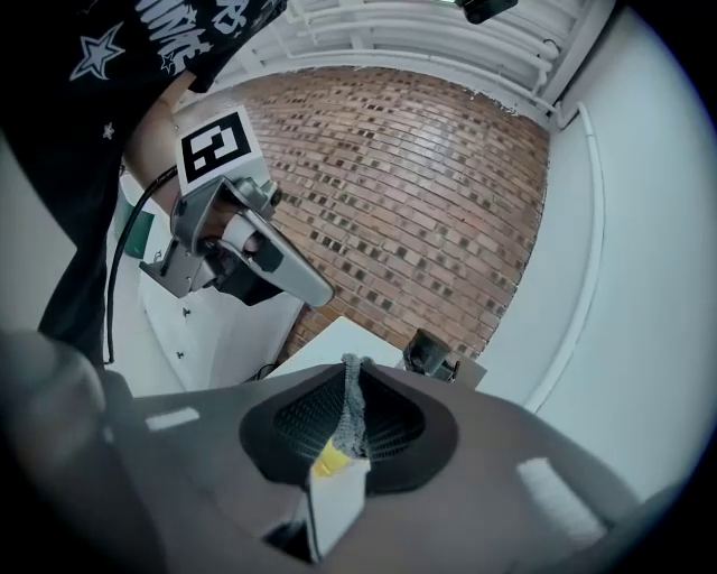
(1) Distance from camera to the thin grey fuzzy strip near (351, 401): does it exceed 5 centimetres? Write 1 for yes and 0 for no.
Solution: 1
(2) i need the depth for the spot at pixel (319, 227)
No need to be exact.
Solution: 81 centimetres.
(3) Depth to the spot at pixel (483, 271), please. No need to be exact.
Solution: 64 centimetres.
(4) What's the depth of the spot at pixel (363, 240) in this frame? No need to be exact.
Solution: 76 centimetres.
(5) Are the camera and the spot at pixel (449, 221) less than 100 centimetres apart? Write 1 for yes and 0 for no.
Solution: 1
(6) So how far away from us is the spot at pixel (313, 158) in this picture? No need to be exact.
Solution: 82 centimetres.
